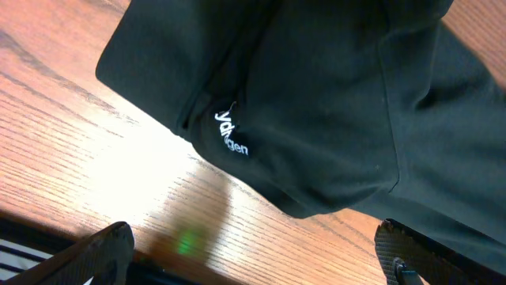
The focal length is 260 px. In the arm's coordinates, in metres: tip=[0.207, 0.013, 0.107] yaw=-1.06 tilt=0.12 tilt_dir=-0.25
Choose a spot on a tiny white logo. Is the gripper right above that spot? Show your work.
Tiny white logo: at (222, 118)
Going straight down, the gripper lands at: (241, 134)
Offset right in the image ≈ -0.015 m
Offset up in the image ≈ 0.013 m
Image right, in the arm's axes = (cos(yaw), sin(yaw)) = (cos(-1.06), sin(-1.06)) = (0.489, -0.872)
Image up, in the arm's axes = (-sin(yaw), cos(yaw)) = (0.872, 0.489)
Move = offset right × image right + offset up × image up = -0.015 × (0.489, -0.872) + 0.013 × (0.872, 0.489) = (0.004, 0.019) m
Goal = tip + move = (0.207, 0.013) + (0.004, 0.019) = (0.211, 0.032) m
Distance to move = √(0.004² + 0.019²) = 0.019 m
Lined up (within 0.02 m)? 0.019 < 0.02, so yes
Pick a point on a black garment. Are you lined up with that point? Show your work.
Black garment: at (360, 127)
Going straight down, the gripper lands at: (241, 134)
Offset right in the image ≈ 0.093 m
Offset up in the image ≈ 0.005 m
Image right, in the arm's axes = (cos(yaw), sin(yaw)) = (cos(-1.06), sin(-1.06)) = (0.489, -0.872)
Image up, in the arm's axes = (-sin(yaw), cos(yaw)) = (0.872, 0.489)
Move = offset right × image right + offset up × image up = 0.093 × (0.489, -0.872) + 0.005 × (0.872, 0.489) = (0.050, -0.079) m
Goal = tip + move = (0.207, 0.013) + (0.050, -0.079) = (0.257, -0.066) m
Distance to move = √(0.050² + (-0.079)²) = 0.093 m
Lined up (within 0.02 m)? 0.093 ≥ 0.02, so no
